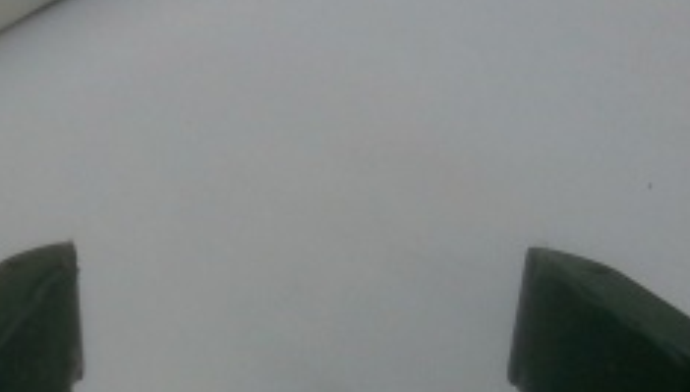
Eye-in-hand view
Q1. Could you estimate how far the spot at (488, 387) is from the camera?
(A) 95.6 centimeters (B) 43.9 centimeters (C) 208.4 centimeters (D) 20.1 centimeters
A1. D

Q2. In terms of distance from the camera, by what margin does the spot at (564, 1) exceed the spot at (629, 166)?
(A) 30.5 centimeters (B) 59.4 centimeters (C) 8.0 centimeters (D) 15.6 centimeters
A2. C

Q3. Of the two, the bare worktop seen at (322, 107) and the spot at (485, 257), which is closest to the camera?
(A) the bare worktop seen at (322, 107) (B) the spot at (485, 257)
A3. B

